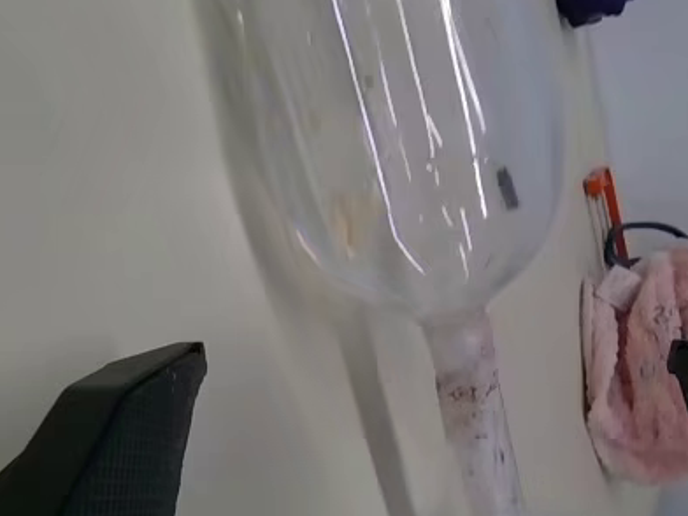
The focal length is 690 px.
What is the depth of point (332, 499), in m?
0.169
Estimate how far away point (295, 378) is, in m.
0.162
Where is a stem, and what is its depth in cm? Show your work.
Pixel: (473, 411)
Endpoints: (456, 451), (509, 441)
Size in the image = √((509 − 456)² + (451 − 441)²) = 54 px
Actual size ≈ 1.3 cm
Depth = focal length × actual size ÷ size in the image = 690 × 1.3 ÷ 54 = 16.6 cm
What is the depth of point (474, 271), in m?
0.149
